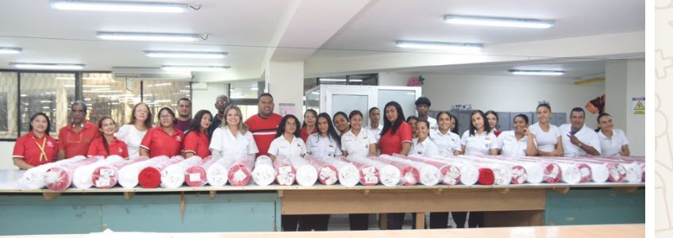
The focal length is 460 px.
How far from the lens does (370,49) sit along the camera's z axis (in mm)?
6996

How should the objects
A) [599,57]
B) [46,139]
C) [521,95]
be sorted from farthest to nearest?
[521,95] → [599,57] → [46,139]

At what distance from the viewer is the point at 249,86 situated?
10883 millimetres

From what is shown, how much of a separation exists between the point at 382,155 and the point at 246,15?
214cm

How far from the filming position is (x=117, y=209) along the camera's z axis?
2.89 m

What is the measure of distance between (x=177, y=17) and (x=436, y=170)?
339cm

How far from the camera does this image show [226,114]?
12.8ft

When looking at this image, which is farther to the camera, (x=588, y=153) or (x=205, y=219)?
(x=588, y=153)

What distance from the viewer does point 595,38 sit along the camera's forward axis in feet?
19.7

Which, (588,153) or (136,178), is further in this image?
(588,153)

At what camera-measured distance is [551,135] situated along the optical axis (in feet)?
14.2

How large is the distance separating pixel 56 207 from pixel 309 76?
5678 millimetres

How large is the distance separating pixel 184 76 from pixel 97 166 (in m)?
6.71

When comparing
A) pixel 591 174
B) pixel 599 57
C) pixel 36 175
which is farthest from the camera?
pixel 599 57

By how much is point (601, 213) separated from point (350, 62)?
4.90m

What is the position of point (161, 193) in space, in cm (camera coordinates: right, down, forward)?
(-112, 48, 293)

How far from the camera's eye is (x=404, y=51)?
23.1 ft

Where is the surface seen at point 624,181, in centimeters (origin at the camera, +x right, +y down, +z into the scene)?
(208, 45, 330)

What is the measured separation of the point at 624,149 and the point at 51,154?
17.8 ft

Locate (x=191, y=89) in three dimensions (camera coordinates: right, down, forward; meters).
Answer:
(-3.26, -0.67, 10.27)

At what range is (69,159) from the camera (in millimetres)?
3283

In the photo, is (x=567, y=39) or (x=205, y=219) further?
(x=567, y=39)

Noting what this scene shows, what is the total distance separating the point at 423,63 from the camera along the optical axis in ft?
23.1
